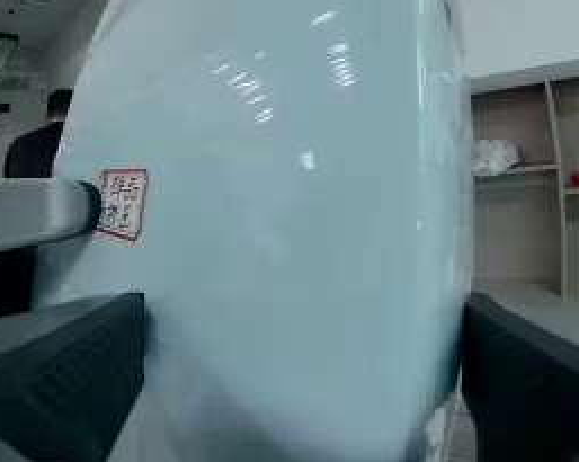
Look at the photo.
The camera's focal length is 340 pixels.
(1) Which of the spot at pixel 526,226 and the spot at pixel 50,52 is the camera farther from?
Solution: the spot at pixel 50,52
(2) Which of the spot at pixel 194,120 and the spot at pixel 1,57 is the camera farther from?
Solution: the spot at pixel 1,57
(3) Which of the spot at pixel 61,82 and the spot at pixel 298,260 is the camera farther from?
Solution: the spot at pixel 61,82
